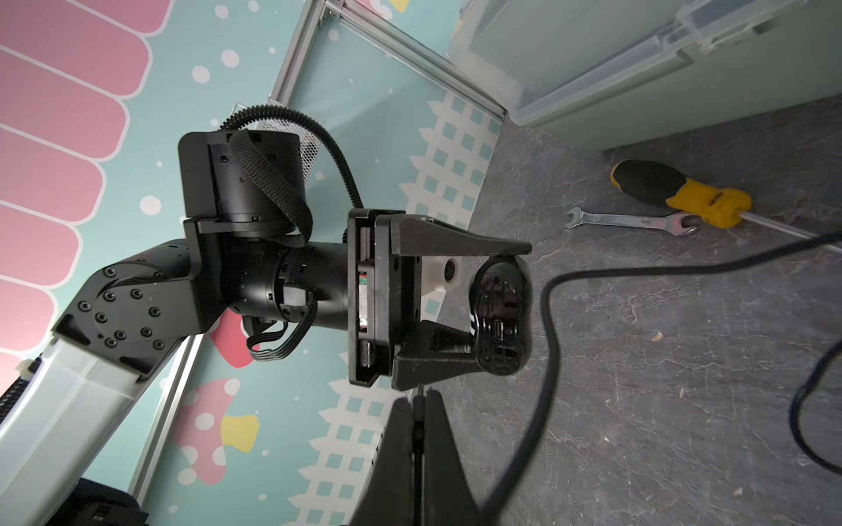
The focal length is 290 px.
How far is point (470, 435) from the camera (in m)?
0.403
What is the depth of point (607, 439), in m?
0.248
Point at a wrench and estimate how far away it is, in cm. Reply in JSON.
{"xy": [668, 223], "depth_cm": 25.4}
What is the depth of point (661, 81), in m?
0.210
